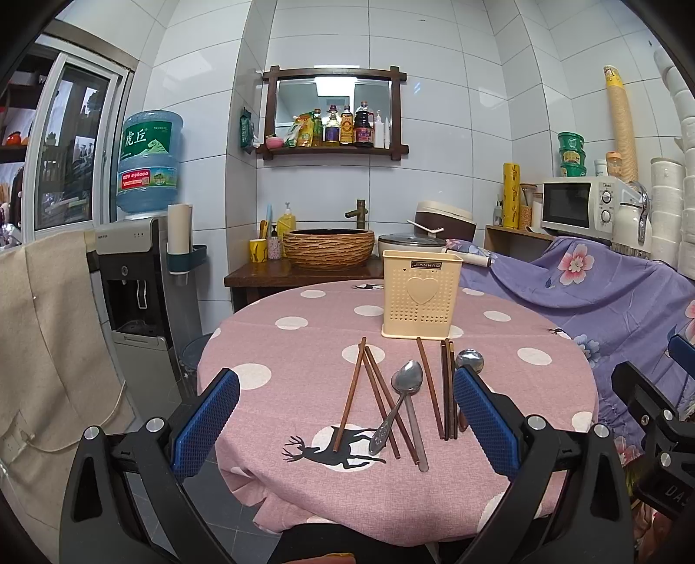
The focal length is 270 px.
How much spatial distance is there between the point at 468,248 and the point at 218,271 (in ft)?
3.30

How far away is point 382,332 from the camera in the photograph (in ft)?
1.65

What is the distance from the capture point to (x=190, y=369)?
31.46 inches

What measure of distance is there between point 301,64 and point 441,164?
988 mm

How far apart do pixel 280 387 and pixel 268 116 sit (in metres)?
1.36

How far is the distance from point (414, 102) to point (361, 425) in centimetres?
153.0

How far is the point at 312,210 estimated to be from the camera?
52.25 inches

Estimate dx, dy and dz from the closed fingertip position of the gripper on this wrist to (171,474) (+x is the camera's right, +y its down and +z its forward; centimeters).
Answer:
(-4.5, 1.2, -8.6)

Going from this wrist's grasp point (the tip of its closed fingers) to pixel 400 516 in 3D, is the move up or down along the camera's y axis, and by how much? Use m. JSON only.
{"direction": "down", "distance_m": 0.154}

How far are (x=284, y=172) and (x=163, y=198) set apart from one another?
67.1cm

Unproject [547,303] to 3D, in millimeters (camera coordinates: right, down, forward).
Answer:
(665, 40, 703)

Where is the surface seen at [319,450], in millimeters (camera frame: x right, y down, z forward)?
(-28, 164, 240)

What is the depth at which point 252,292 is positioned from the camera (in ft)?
3.20

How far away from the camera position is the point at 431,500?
17.4 cm

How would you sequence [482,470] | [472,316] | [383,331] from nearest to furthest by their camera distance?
[482,470] → [383,331] → [472,316]

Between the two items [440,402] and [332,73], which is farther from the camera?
[332,73]

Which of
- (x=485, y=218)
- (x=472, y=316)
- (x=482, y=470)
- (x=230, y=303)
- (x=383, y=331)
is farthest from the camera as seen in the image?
(x=485, y=218)

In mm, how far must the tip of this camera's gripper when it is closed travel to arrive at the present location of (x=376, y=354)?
315

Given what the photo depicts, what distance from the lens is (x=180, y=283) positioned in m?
0.80

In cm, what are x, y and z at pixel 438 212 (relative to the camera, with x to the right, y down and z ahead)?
(41.1, -36.0, 112.2)

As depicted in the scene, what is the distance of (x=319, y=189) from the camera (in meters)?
1.30

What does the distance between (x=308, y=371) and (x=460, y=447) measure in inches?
9.47

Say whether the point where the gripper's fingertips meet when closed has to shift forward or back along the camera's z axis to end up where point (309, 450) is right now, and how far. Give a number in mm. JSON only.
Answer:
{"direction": "forward", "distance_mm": 108}

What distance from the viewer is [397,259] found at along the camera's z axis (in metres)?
0.45

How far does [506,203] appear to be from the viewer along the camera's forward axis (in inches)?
46.79

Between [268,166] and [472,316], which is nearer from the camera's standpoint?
[472,316]

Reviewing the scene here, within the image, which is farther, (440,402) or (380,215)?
(380,215)
